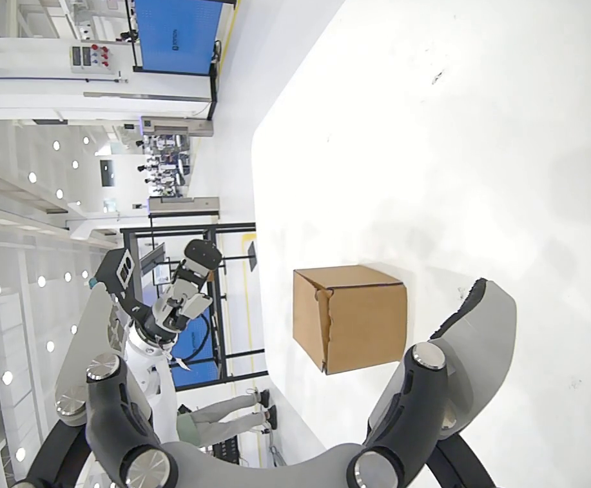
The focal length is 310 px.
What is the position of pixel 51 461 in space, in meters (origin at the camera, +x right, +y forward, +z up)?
(-0.058, 0.066, -0.052)

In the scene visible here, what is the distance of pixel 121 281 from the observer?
0.40 meters

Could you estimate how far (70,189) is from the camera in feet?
15.38

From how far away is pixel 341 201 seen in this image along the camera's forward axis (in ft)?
1.37

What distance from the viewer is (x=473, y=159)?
0.765ft

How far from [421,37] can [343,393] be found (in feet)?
1.41

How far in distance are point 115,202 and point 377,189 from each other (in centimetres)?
531.3

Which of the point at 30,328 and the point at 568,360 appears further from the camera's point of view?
the point at 30,328

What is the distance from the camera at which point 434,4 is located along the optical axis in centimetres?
25.5

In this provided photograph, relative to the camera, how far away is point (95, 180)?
480.9 cm

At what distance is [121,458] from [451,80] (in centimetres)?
29.7

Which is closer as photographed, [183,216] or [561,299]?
[561,299]

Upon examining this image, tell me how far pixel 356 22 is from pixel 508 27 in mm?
205

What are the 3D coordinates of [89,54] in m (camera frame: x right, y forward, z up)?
(-2.027, 2.954, 1.851)

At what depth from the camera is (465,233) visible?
243 mm

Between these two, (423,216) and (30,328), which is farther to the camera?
(30,328)

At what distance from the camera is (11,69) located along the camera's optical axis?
2.69 meters
